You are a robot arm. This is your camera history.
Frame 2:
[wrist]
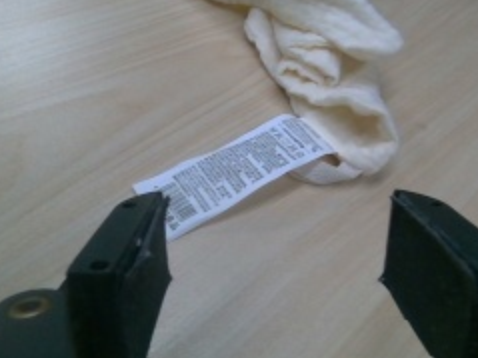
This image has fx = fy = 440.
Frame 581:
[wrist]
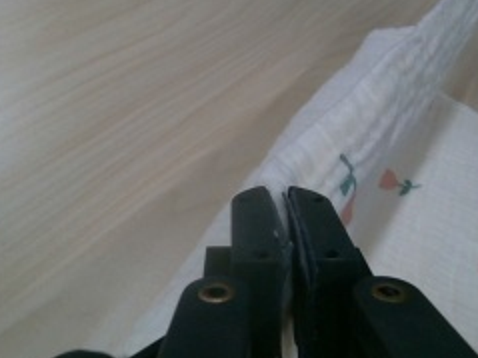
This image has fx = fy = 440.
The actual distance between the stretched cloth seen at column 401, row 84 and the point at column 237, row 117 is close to 105 mm.
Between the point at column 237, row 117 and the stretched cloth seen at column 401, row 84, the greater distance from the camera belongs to the point at column 237, row 117.
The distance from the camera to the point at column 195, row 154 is 248 mm.
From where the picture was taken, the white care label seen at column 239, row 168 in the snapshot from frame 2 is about 191 mm away.
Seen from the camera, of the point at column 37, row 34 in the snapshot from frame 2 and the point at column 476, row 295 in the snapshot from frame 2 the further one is the point at column 37, row 34 in the snapshot from frame 2.
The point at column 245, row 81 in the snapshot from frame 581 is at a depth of 303 mm.
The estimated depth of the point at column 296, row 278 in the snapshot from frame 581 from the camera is 88 mm.
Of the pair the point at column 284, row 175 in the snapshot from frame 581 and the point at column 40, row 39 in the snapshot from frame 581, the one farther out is the point at column 40, row 39 in the snapshot from frame 581.
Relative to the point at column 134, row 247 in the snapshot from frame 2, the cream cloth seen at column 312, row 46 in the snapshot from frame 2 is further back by 151 mm.
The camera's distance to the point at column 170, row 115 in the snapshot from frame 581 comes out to 268 mm.
